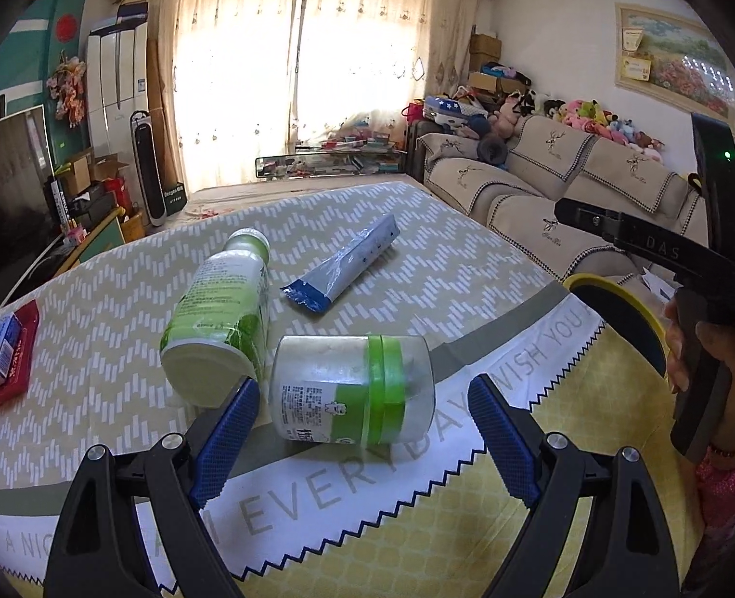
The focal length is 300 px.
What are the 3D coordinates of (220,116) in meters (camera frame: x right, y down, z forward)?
(-1.243, -1.573, 1.957)

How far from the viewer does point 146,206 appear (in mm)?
1675

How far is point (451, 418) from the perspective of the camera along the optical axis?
155 millimetres

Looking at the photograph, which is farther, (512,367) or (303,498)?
(512,367)

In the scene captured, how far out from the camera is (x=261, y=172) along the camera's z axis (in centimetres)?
216.0

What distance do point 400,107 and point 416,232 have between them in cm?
269.2

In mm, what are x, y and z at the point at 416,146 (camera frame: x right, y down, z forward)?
(406, -1252, 2193)

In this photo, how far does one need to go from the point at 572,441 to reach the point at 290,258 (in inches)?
10.67

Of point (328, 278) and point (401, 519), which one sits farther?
point (328, 278)

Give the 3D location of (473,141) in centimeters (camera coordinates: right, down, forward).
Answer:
(80.7, -119.2, 191.7)

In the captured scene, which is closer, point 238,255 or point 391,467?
point 391,467

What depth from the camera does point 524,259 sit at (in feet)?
0.979

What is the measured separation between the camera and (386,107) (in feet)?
7.652

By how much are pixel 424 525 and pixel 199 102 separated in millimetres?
2852

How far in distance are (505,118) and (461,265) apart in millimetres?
2394

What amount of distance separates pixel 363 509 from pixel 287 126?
8.965 feet

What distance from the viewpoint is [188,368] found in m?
0.118

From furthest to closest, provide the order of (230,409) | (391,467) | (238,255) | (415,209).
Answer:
(415,209) > (238,255) > (391,467) > (230,409)

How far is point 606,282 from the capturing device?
378 millimetres

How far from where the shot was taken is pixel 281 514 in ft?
0.350

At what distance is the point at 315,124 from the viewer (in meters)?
2.281

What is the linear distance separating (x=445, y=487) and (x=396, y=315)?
0.127 meters

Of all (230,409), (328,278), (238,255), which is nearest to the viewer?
(230,409)
